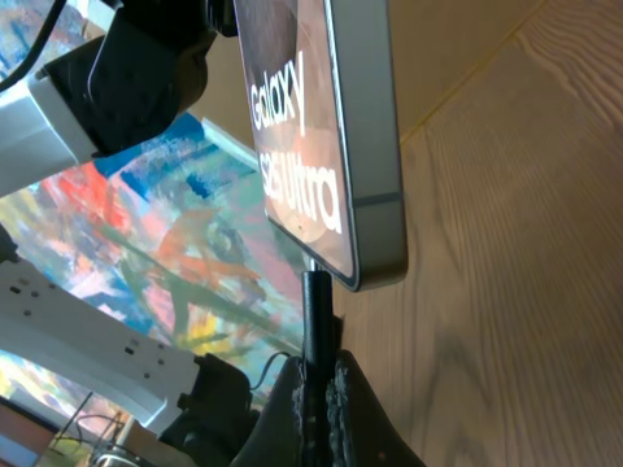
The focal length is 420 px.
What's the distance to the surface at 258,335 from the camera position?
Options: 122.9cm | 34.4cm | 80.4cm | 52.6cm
122.9cm
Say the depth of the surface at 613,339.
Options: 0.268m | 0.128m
0.268m
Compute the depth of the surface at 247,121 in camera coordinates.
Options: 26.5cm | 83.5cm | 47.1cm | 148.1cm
83.5cm
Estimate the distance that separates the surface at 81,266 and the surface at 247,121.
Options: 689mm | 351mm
689mm
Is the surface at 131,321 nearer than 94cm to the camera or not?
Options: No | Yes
No
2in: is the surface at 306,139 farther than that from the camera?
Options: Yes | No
Yes
